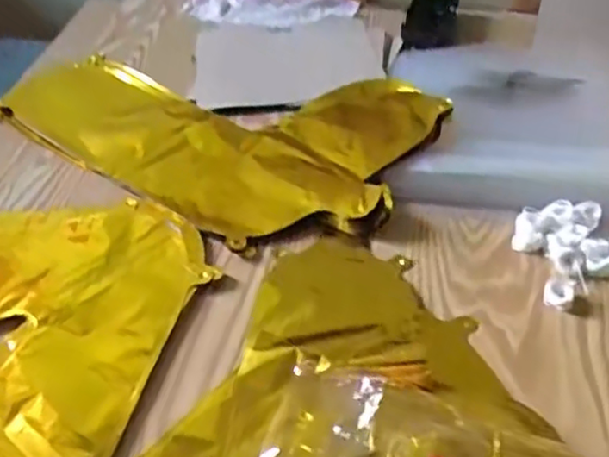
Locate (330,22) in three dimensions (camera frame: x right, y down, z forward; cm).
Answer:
(3.1, -25.1, 83.9)

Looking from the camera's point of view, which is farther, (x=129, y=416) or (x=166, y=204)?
(x=166, y=204)

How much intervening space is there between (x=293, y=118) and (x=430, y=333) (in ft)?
0.974

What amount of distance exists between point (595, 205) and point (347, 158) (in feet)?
0.668

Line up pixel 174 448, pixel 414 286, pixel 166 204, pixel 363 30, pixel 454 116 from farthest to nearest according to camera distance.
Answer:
pixel 363 30 → pixel 454 116 → pixel 166 204 → pixel 414 286 → pixel 174 448

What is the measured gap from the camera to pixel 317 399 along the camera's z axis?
0.427 metres

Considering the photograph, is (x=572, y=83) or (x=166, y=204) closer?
(x=166, y=204)

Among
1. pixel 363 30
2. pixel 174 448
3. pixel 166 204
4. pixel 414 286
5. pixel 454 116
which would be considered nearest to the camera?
pixel 174 448

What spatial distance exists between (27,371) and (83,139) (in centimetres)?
28.1

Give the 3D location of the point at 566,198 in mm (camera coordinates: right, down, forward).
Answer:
(215, -24, 571)

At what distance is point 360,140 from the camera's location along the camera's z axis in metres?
0.610

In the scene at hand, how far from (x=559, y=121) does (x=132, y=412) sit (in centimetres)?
46.1

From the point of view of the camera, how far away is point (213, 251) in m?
0.534

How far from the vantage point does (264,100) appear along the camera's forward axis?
0.732 meters

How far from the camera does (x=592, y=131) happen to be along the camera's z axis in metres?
0.633

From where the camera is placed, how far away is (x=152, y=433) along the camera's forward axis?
1.362 ft

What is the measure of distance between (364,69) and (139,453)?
0.495 metres

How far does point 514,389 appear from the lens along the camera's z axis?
43.5 centimetres

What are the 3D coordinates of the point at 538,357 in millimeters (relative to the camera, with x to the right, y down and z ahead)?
(154, 85, 458)

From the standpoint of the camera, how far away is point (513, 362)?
17.85 inches

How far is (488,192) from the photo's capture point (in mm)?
585

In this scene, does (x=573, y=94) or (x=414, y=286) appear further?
(x=573, y=94)

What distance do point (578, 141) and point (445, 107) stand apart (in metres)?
0.123
